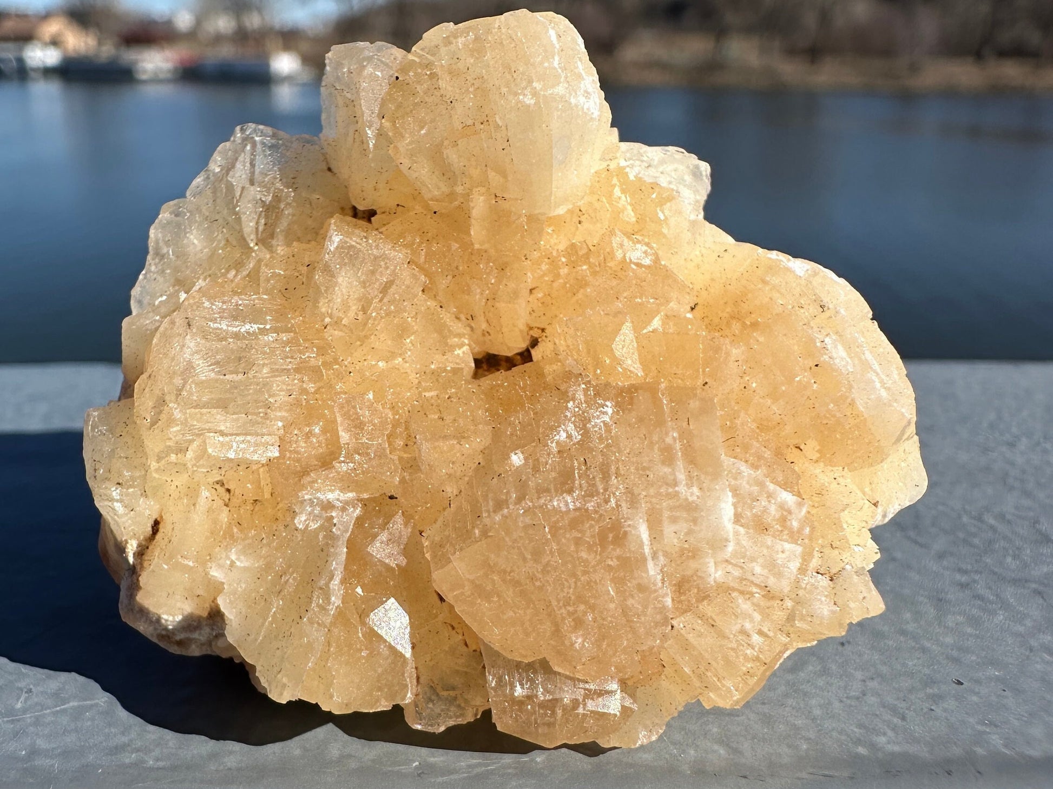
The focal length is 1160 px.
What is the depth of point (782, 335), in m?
0.093
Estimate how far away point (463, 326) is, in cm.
9.5
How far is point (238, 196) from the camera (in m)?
0.100
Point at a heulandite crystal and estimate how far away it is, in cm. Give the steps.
Position in the image: (488, 409)
Edge pixels: (129, 327), (906, 504)
Apparent size = √((906 - 129)² + (504 - 327)²) = 797 px
Physical size ≈ 6.2 cm
Distance = focal length · physical size / apparent size = 1160 · 6.2 / 797 = 9.0 cm
